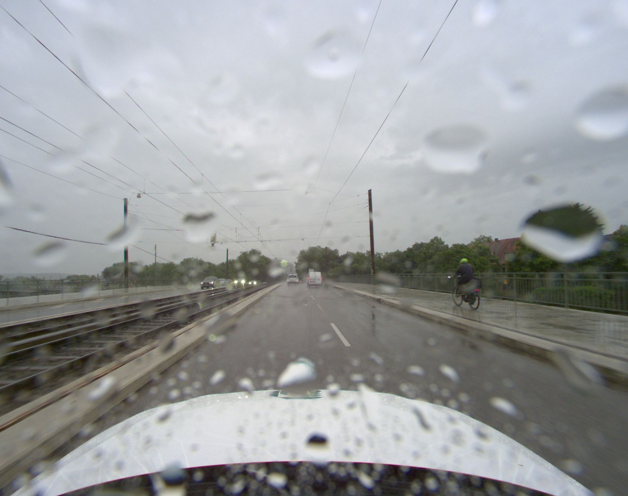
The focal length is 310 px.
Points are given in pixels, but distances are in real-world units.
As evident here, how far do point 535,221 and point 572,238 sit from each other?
6.26 m

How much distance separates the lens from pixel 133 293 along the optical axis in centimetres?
2940

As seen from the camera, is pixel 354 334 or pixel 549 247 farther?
pixel 549 247

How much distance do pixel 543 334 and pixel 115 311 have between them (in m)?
14.8

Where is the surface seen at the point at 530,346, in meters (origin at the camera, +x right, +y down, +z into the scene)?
(4.03, 1.84, 6.10)

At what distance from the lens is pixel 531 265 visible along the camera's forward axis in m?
61.0

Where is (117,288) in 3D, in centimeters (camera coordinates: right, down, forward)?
(-2273, 462, 3417)

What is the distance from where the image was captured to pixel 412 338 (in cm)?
721

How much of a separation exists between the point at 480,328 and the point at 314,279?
26.7 m

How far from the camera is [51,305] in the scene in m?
19.0

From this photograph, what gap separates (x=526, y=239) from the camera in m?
65.1

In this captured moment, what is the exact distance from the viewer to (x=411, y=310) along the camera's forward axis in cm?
1220

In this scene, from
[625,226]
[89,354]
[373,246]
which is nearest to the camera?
[89,354]

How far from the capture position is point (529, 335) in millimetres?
6745

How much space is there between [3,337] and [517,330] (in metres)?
12.5

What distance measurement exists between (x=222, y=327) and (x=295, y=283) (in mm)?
38752

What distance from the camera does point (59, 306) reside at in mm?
17790

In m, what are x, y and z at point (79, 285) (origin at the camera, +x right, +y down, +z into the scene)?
(-22.41, 3.52, 27.98)

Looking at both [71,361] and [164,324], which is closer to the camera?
[71,361]

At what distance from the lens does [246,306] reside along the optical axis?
1309 cm

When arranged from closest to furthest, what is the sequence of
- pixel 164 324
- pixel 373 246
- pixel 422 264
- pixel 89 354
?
1. pixel 89 354
2. pixel 164 324
3. pixel 373 246
4. pixel 422 264

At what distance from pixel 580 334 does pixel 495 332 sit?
144cm
